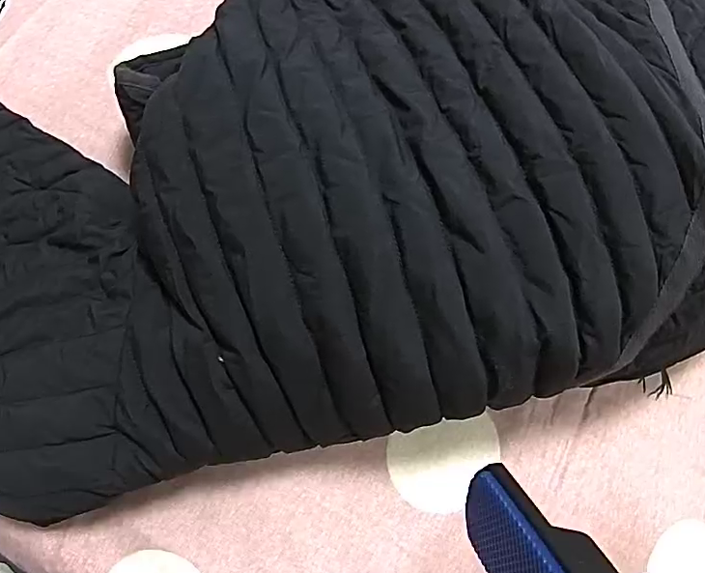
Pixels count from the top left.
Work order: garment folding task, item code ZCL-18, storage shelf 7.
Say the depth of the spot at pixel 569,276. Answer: 238 mm
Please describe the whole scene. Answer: A dark puffy garment with stitched channels fills most of the view, with a part like a sleeve stretching out to the left and a grey strip of trim along the right. Beneath it is soft pink fabric with large cream-coloured spots. A gripper finger with a textured blue pad pokes in at the bottom right of centre.
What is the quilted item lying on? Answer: Pink fabric with pale spots
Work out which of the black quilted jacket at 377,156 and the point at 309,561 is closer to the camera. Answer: the black quilted jacket
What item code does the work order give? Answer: The item code is ZCL-18.
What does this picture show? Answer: A black quilted, padded garment lies on pink fabric with pale round spots, with a blue and black gripper finger reaching in from the bottom edge.
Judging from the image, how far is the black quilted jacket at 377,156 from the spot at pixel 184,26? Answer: 233 mm
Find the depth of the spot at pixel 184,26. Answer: 386 mm
